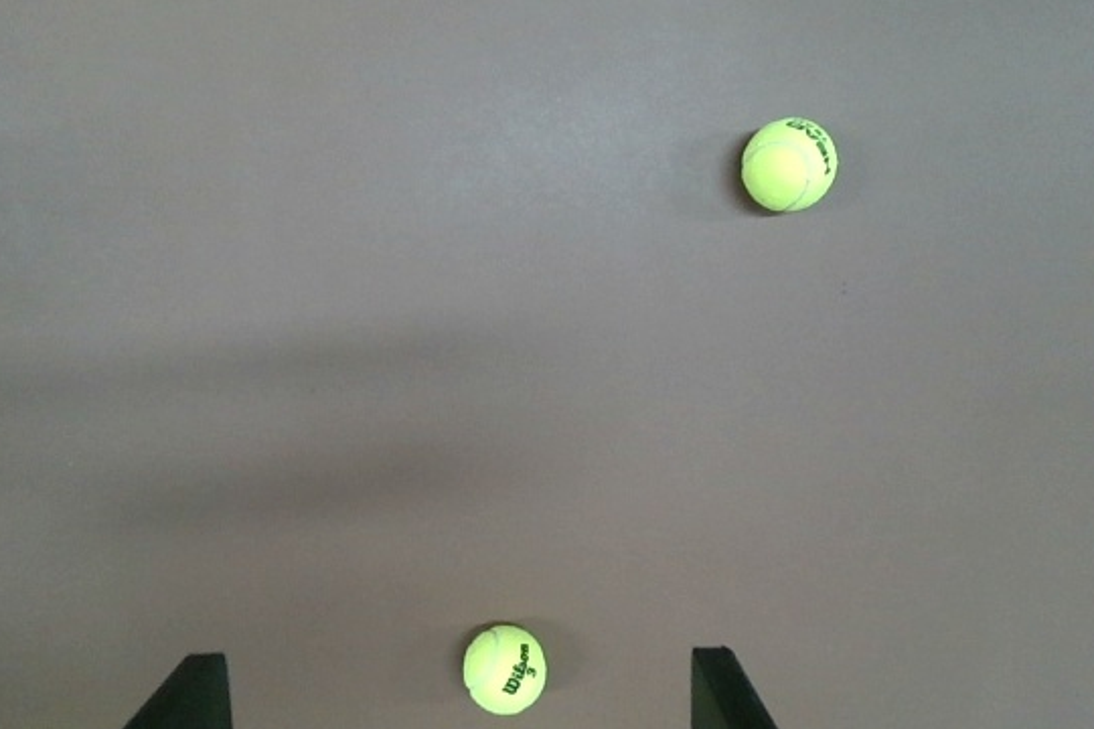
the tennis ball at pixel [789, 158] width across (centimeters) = 6.5
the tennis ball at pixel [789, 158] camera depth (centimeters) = 55.3
